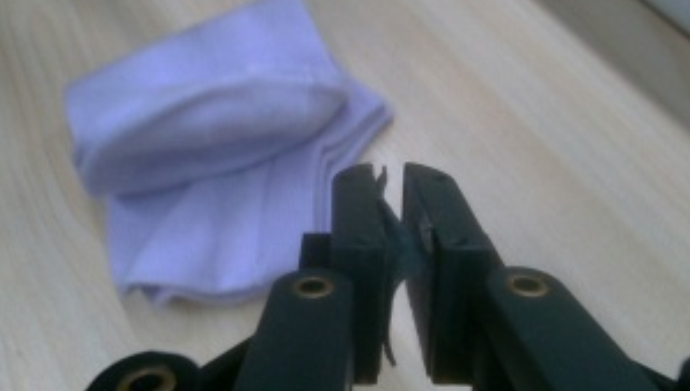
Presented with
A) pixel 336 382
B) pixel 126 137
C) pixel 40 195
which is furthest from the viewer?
pixel 40 195

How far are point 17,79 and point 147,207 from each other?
83 millimetres

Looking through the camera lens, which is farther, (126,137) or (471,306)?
(126,137)

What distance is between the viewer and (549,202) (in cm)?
15.7

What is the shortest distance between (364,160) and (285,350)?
117 mm

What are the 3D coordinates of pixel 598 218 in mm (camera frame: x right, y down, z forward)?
(77, 7, 154)

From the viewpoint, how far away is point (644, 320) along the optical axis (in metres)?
0.142

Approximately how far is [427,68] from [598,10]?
7.1cm

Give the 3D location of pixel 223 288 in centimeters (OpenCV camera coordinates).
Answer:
(-3.5, 2.7, 14.7)

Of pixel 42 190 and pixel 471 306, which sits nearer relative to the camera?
pixel 471 306

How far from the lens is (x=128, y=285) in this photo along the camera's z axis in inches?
5.93

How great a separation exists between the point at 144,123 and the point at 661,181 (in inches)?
6.20

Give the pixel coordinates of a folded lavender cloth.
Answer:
(209, 146)

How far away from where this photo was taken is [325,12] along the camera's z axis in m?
0.194

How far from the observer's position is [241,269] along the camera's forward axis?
0.149 meters

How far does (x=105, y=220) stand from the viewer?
16.3 cm

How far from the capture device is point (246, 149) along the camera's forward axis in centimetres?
15.4

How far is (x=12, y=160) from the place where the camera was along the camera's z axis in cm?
17.4
